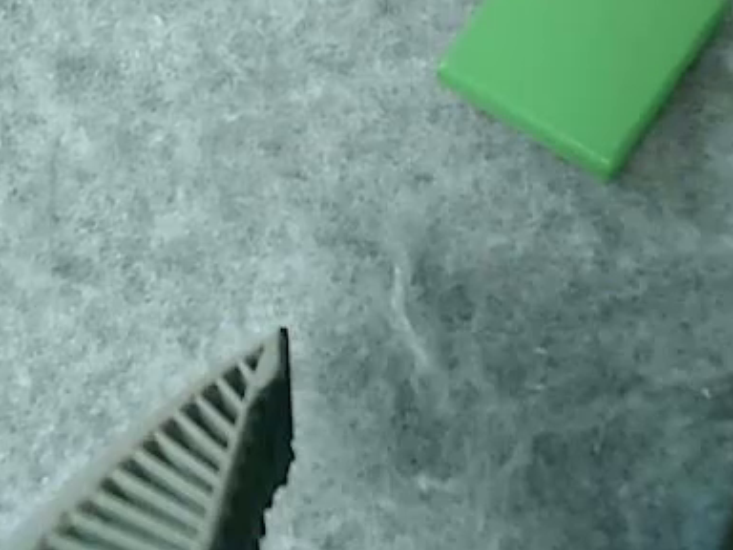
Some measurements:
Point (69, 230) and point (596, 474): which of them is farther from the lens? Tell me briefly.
Point (69, 230), it's more distant.
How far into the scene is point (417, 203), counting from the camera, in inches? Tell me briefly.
Maybe 6.1 inches.
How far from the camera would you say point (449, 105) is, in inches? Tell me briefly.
6.2 inches.
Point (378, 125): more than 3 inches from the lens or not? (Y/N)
Y.
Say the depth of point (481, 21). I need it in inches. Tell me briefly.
Depth: 5.8 inches.
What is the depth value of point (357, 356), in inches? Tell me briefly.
About 6.1 inches from the camera.
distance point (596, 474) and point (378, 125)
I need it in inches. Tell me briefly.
Looks like 2.8 inches.
